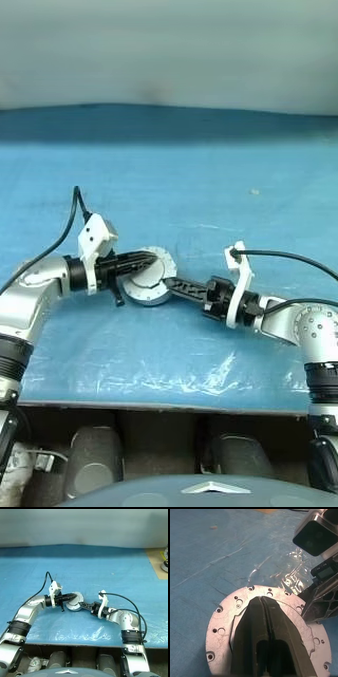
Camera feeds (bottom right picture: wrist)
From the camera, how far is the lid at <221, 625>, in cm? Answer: 10.2 centimetres.
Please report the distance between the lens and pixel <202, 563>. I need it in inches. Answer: 8.4 inches.
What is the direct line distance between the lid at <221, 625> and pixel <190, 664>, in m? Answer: 0.049 metres.
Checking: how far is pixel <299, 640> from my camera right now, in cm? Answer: 6.5 centimetres.
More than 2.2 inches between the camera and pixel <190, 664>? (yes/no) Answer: Yes.
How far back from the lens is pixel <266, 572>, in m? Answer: 0.227 metres.
